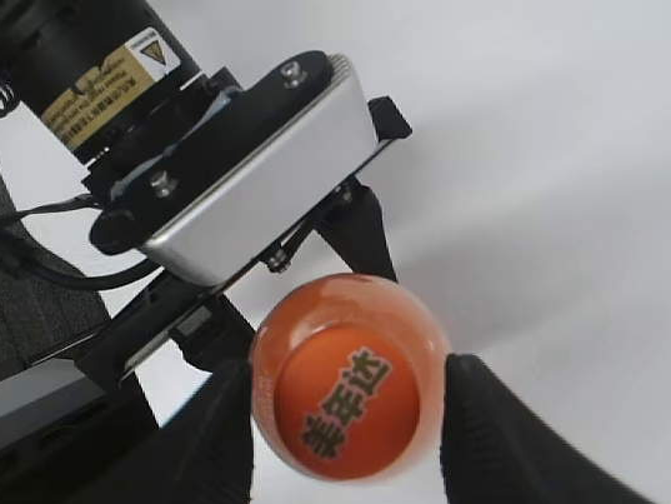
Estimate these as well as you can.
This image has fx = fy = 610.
[request] gripper to the cap near (346, 399) move?? left right up down fwd back
[reply] left: 0.001 metres; up: 0.004 metres; back: 0.003 metres
